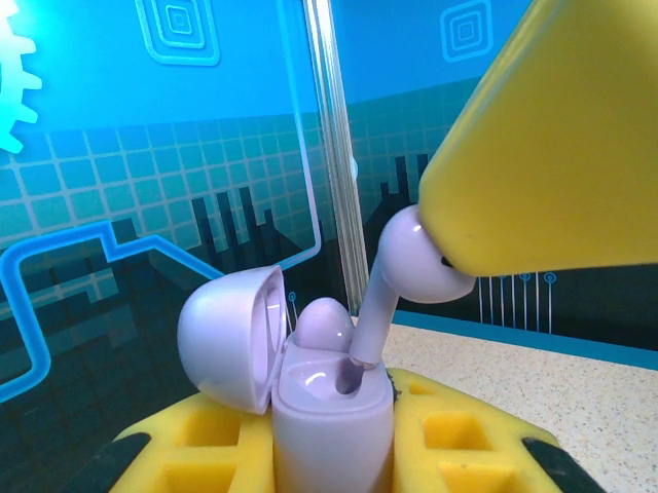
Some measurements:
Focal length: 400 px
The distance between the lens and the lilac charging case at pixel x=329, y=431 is 0.055 meters.
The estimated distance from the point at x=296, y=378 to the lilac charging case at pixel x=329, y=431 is 0.013 meters.
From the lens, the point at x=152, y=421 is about 0.063 meters away.
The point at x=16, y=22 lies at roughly 0.406 meters from the camera.
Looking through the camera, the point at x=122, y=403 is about 0.497 meters away.
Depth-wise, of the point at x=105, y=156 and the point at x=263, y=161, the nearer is the point at x=105, y=156.
